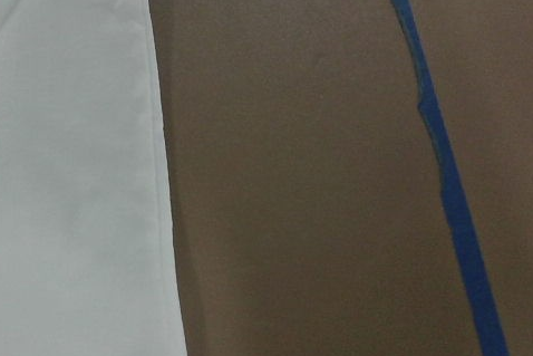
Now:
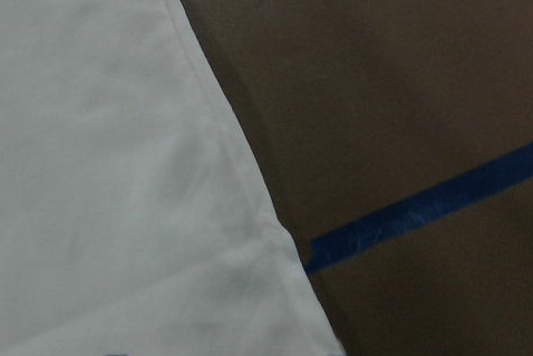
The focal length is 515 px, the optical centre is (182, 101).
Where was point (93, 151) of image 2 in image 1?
[66, 325]
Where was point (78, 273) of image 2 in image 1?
out of view
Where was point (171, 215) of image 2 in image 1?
out of view
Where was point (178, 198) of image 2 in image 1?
out of view
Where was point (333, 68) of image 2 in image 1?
[278, 321]
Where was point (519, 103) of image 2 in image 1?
out of view
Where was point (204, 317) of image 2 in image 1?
out of view
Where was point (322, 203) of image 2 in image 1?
out of view
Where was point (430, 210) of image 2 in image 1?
out of view
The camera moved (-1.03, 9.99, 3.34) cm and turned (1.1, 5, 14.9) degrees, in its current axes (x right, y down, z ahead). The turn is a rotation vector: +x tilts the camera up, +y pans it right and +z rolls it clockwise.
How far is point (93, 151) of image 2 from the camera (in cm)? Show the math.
Match in image 1: (66, 325)
Lens distortion: small
Corrected for the turn = (66, 325) rotated by (-1.1, -5, -14.9) degrees = (82, 370)
Shift in y = 370 - 151 = 219 px
Pixels from centre = 370 - 101 = 269 px
Depth = (focal length * move down - pixels from centre * move ahead) / shift = (515 * 9.99 - 269 * 3.34) / 219 = (5144.85 - 898.46) / 219 = 4246.39 / 219 = 19.4 cm
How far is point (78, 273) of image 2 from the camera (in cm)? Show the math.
Match in image 1: out of view, so can't triangulate
Depth ~ 18.2 cm
